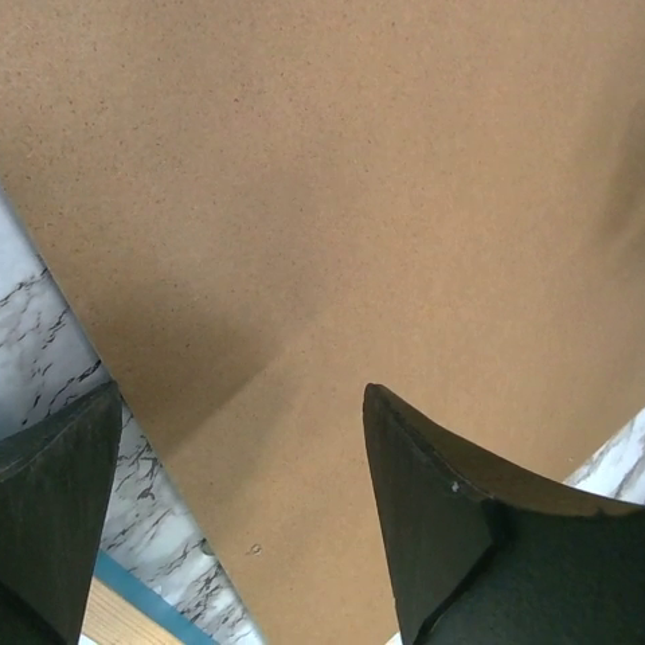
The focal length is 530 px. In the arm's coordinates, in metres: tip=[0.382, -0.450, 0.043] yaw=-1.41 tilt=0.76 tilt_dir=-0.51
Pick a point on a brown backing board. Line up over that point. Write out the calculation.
Brown backing board: at (293, 202)
Where the gripper would land: (211, 371)
Gap right in the image ≈ 0.029 m
Gap up in the image ≈ 0.051 m
Image right, in the arm's axes = (cos(yaw), sin(yaw)) = (cos(-1.41), sin(-1.41)) = (0.160, -0.987)
Image up, in the arm's axes = (-sin(yaw), cos(yaw)) = (0.987, 0.160)
Move = gap right × image right + gap up × image up = 0.029 × (0.160, -0.987) + 0.051 × (0.987, 0.160) = (0.055, -0.020) m
New position = tip + move = (0.382, -0.450) + (0.055, -0.020) = (0.437, -0.470) m
Length of the move = √(0.055² + (-0.020)²) = 0.059 m
Lined up already (within 0.02 m)? 0.059 ≥ 0.02, so no
